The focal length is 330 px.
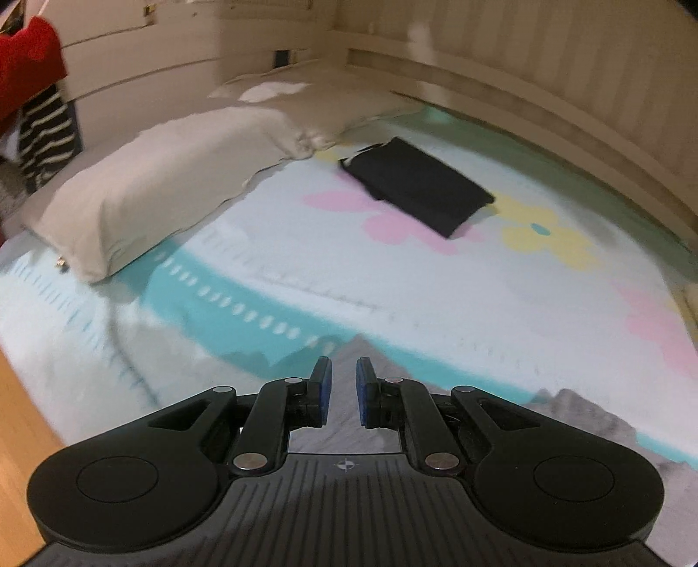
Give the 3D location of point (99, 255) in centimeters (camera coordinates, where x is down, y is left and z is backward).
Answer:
(-4.1, 28.0, -29.6)

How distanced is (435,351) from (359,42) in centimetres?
115.1

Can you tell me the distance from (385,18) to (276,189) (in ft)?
3.04

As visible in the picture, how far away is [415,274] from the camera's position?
418mm

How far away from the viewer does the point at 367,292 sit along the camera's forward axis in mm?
383

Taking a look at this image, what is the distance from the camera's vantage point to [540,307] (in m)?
0.41

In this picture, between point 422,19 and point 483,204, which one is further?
point 422,19

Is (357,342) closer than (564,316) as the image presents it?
Yes

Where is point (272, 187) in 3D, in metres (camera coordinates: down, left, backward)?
(-0.179, 0.119, -0.529)

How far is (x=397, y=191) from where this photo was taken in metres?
0.52

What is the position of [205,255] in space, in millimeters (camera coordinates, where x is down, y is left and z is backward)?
(-46, 176, -390)

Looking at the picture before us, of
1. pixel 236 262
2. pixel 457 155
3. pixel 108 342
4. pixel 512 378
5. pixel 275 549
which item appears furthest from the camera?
pixel 457 155

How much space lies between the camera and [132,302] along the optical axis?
1.038 ft

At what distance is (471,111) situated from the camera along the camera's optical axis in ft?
3.08

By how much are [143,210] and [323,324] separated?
0.27 metres

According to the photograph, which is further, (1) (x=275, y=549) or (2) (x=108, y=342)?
(2) (x=108, y=342)

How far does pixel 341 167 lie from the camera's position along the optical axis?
0.60 m

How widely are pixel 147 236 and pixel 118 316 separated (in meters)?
0.12

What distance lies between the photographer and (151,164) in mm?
365

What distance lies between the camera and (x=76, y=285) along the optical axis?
1.020 feet

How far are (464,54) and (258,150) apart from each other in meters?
0.86

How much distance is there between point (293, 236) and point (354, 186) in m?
0.19

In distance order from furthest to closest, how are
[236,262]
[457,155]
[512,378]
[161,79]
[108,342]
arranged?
[457,155] > [161,79] > [236,262] > [512,378] > [108,342]
